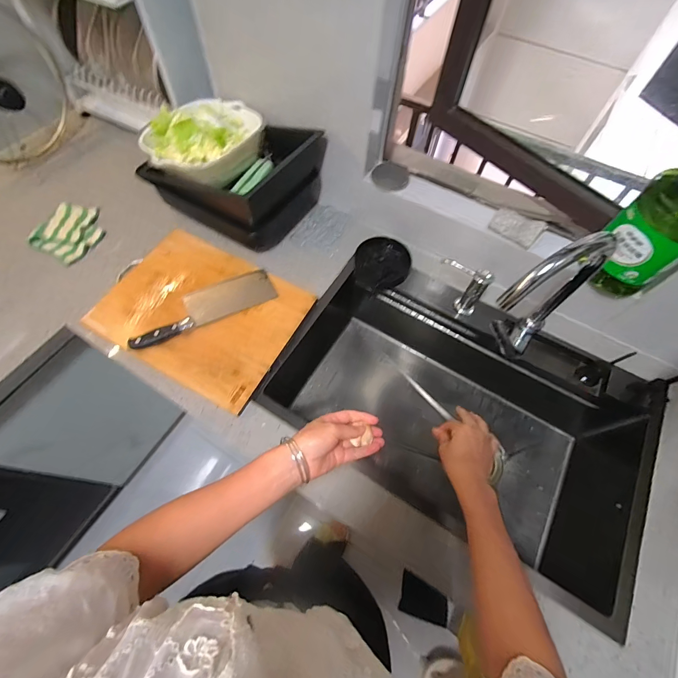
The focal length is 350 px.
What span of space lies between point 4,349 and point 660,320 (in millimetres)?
1211

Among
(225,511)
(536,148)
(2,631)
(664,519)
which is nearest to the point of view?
(2,631)

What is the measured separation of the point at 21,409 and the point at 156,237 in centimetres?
45.7

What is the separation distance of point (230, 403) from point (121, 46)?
85.3cm

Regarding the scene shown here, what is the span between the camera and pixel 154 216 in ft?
2.749

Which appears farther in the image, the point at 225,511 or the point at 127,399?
the point at 127,399

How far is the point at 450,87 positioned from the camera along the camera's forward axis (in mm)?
756

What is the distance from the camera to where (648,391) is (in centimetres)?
64.3

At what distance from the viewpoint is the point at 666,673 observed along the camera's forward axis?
1.623 feet

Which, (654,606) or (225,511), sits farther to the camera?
(654,606)

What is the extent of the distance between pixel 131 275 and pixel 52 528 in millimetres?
865

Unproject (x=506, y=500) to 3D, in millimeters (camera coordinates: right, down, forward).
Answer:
(358, 347, 769)

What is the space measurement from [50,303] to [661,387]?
1.170 metres

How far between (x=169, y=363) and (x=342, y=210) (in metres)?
0.521

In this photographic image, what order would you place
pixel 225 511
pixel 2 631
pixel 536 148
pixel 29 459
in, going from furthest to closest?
pixel 29 459 → pixel 536 148 → pixel 225 511 → pixel 2 631

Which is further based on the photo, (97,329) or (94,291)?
(94,291)

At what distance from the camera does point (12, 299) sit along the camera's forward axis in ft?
2.187

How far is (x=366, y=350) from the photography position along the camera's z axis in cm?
91.0

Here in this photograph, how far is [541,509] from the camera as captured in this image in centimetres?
75.7

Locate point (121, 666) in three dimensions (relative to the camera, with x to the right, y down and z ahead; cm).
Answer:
(-12.9, 19.3, 20.5)

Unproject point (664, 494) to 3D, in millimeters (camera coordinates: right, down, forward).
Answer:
(537, 257, 598)

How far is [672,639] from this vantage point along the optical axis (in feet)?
1.672

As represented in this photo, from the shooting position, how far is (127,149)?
942 mm
